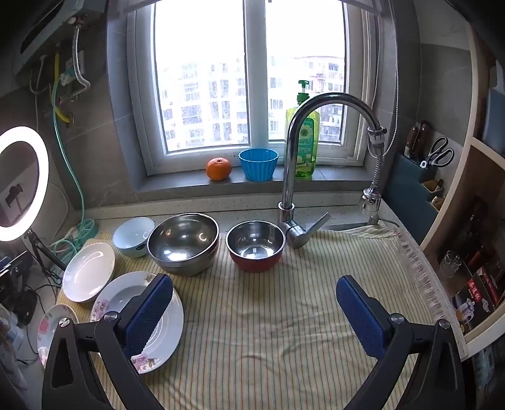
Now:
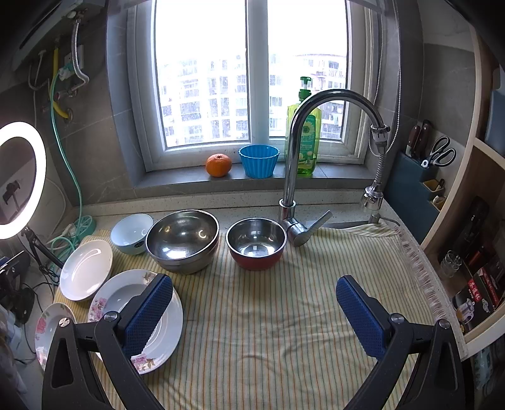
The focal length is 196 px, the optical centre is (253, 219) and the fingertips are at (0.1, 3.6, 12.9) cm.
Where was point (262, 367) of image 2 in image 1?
[261, 367]
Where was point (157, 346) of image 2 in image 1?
[157, 346]
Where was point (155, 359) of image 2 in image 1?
[156, 358]
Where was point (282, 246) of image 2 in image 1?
[280, 248]
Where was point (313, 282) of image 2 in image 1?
[312, 284]
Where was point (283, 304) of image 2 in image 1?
[282, 305]
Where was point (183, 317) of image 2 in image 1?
[184, 318]
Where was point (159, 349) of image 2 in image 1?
[160, 349]
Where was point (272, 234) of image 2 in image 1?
[271, 236]
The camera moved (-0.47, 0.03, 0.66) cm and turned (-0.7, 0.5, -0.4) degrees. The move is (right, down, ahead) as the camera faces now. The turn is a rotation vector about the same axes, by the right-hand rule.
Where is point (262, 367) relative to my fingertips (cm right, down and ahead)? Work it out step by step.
Same point in image 1: (261, 367)
Lens distortion: too large to triangulate
Depth ≈ 22.5 cm
Right of the camera ≈ 1.3 cm
Down from the camera ≈ 21.7 cm
Offset = (right, down, depth) - fingertips = (1.3, 21.7, 22.5) - (0.1, 3.6, 12.9) = (1.2, 18.1, 9.6) cm
Would the fingertips close on that exact spot? no
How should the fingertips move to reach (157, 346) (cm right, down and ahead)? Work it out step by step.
Same point in image 1: (157, 346)
Lens distortion: too large to triangulate
Depth ≈ 22.9 cm
Right of the camera ≈ -15.1 cm
Down from the camera ≈ 19.8 cm
Offset = (right, down, depth) - fingertips = (-15.1, 19.8, 22.9) - (0.1, 3.6, 12.9) = (-15.2, 16.2, 10.0) cm
Would the fingertips close on that exact spot? no
